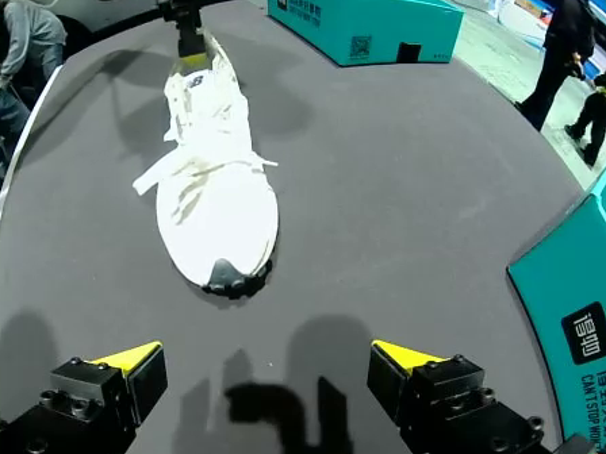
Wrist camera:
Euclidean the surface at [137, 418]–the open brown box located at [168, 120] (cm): No open brown box visible.
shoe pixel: [215, 189]
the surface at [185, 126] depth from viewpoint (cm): 22.6
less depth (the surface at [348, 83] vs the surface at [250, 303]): surface at [250, 303]
